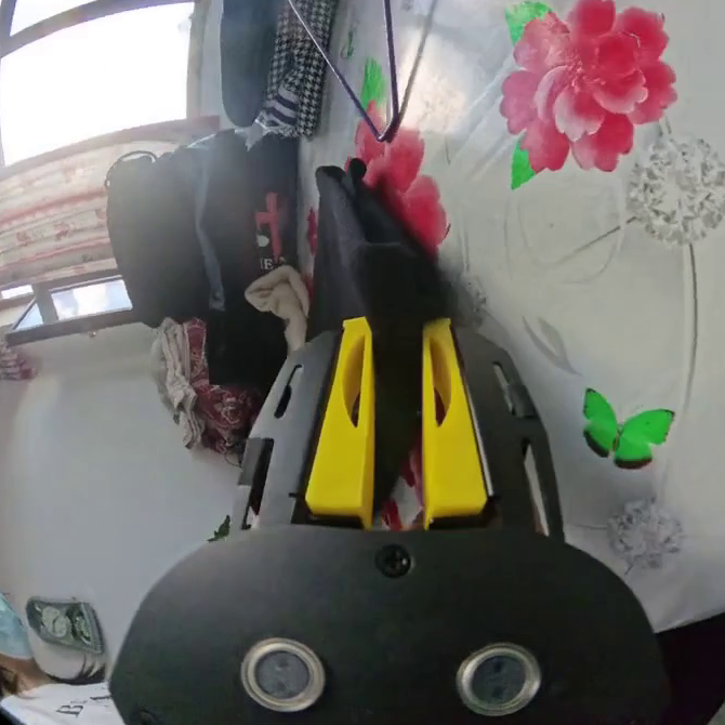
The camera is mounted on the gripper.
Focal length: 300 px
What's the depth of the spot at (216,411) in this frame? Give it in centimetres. 144.2
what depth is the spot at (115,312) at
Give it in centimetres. 149.3
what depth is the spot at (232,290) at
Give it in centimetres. 66.2
